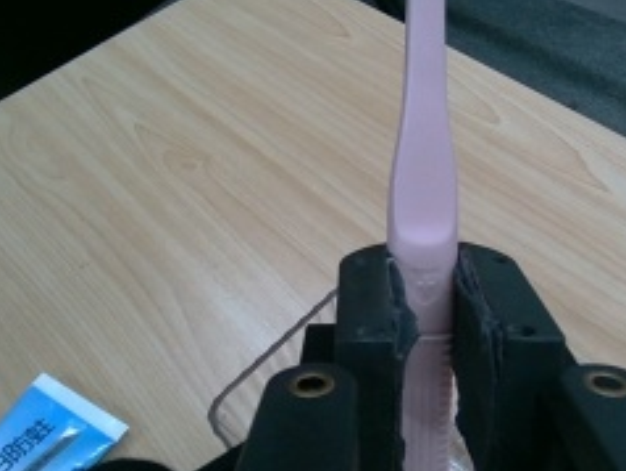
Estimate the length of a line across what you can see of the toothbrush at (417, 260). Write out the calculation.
Physical size ~ 1.0 cm
Edges: (393, 260), (453, 260)
Apparent size = 453 - 393 = 60 px
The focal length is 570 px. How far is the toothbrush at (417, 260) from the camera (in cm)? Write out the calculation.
Depth = focal length * physical size / apparent size = 570 * 1.0 / 60 = 9.5 cm
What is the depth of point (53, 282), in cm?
33.1
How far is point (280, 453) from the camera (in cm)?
6.0
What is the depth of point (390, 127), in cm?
38.1
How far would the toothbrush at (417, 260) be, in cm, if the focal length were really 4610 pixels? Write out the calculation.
Depth = focal length * physical size / apparent size = 4610 * 1.0 / 60 = 76.8 cm
